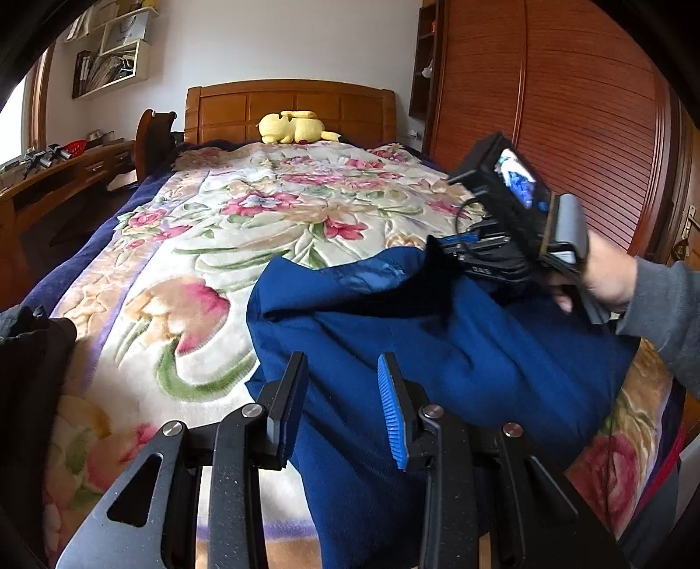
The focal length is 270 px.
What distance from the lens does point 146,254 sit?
0.389 metres

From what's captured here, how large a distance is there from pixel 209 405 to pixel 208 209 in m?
0.529

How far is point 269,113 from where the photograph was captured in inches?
52.69

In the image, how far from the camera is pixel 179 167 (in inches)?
38.57

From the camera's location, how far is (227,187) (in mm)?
725

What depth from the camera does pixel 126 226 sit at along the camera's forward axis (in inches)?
19.27

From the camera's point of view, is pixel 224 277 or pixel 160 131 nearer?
pixel 224 277

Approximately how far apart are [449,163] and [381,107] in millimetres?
660

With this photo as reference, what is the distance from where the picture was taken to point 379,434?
144 mm

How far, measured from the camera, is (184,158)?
1.065 meters

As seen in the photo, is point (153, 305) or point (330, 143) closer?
point (153, 305)

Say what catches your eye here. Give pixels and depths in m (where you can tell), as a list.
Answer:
- desk (53, 175)
- flowered blanket (263, 219): 0.520 m
- large dark blue garment (438, 350)
- wooden wardrobe (569, 131)
- yellow plush toy (293, 127): 1.246 m

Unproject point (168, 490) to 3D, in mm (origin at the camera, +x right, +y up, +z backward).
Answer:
(-42, -47, -42)

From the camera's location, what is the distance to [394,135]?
1618 mm

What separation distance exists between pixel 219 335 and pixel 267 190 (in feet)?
1.860

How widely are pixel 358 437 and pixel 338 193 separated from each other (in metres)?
0.679

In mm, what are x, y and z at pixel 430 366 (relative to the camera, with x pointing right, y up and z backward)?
(66, -54, -195)

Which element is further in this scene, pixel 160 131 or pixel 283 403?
pixel 160 131
